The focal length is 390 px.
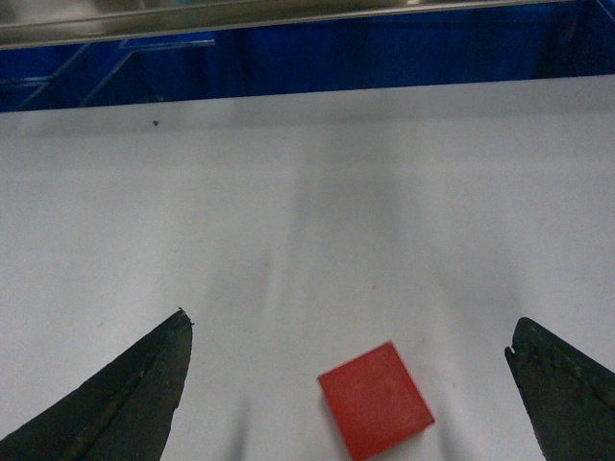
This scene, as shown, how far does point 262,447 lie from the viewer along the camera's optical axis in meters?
0.182

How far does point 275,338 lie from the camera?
20.9cm

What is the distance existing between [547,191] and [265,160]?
0.611ft

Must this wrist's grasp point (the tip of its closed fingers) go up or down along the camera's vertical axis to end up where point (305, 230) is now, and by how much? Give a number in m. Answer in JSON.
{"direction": "up", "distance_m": 0.029}

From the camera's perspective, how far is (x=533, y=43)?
0.528 metres

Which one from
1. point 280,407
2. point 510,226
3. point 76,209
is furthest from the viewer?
point 76,209

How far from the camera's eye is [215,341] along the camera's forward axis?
0.213 m

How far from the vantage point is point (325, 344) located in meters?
0.203

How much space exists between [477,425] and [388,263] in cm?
9.2

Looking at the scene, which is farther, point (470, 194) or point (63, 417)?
point (470, 194)

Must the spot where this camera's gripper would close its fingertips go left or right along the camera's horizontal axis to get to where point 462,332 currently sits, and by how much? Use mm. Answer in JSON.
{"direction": "right", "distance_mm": 67}

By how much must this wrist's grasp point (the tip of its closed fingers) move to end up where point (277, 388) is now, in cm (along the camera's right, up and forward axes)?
(-2.8, -5.2, 9.4)

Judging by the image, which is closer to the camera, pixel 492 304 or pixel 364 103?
pixel 492 304

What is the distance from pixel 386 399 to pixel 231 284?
11.8cm

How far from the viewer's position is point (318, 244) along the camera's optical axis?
23.7 cm

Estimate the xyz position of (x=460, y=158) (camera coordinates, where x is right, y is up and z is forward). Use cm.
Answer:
(9.8, 5.5, 25.9)

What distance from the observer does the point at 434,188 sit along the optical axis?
0.815 ft

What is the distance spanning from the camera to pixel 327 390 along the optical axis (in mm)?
153

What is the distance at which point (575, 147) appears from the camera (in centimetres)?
25.2

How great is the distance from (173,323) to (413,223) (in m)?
0.175

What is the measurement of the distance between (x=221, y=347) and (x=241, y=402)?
0.032 m

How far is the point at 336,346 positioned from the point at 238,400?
0.056 meters

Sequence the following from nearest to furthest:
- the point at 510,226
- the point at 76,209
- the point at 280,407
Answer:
the point at 280,407 → the point at 510,226 → the point at 76,209

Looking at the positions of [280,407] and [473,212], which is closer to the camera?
[280,407]

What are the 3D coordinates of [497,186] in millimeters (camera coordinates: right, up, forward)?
(116, 34, 243)

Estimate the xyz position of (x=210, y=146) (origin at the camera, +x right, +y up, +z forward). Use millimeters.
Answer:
(-80, 73, 298)

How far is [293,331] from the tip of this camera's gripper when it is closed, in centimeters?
11.3
